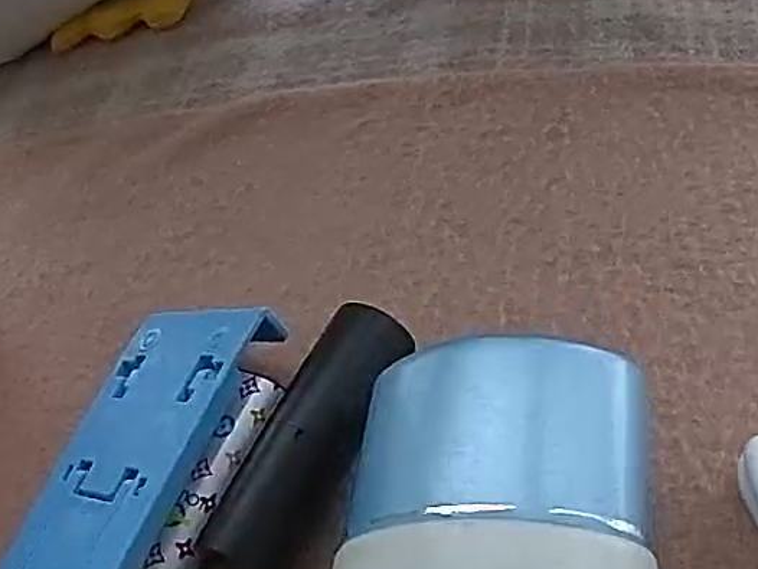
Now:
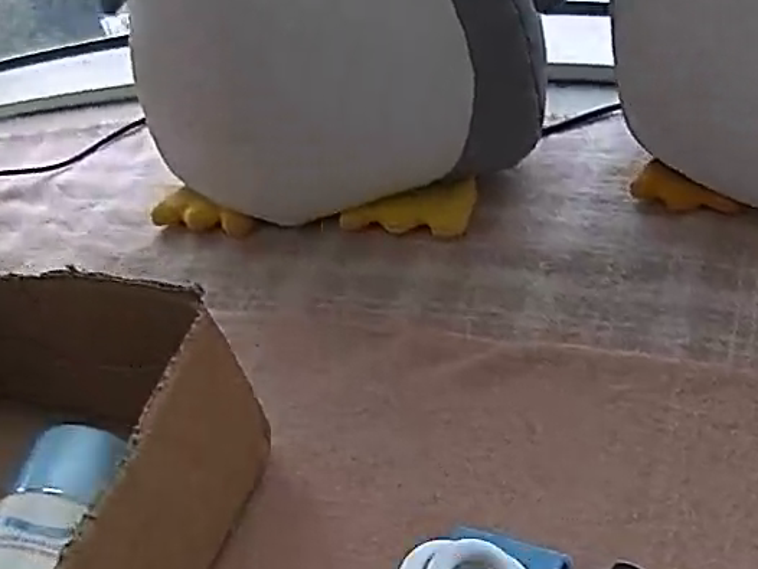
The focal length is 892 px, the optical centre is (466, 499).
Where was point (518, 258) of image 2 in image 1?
[243, 26]
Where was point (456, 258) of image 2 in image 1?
[173, 45]
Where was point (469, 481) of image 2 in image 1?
[171, 266]
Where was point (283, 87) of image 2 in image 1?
out of view
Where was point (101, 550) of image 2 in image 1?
out of view
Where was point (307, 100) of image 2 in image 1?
out of view
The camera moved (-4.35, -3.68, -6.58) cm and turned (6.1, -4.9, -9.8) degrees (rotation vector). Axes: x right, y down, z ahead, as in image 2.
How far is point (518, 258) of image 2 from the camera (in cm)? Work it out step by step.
Match in image 1: (243, 26)
Lens distortion: too large to triangulate
Depth ≈ 32.7 cm
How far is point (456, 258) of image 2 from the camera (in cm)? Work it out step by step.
Match in image 1: (173, 45)
Lens distortion: too large to triangulate
Depth ≈ 33.3 cm
